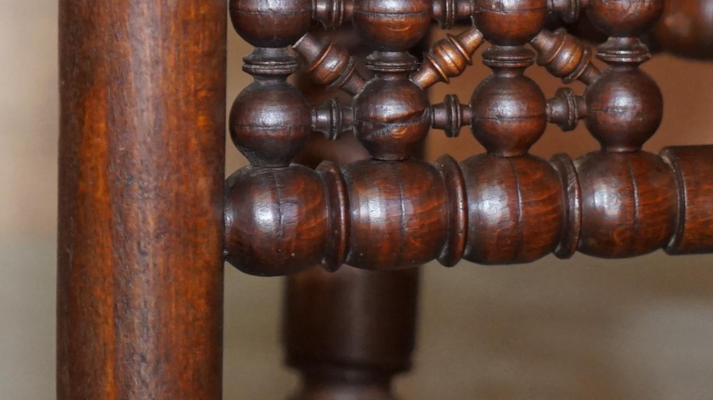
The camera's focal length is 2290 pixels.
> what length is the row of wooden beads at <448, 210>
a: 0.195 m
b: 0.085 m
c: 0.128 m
b
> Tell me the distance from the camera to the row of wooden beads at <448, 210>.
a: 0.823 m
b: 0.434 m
b
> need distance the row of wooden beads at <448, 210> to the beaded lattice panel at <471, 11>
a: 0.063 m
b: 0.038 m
b
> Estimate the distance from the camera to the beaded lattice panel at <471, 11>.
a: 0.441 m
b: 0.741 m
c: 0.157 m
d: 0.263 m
a
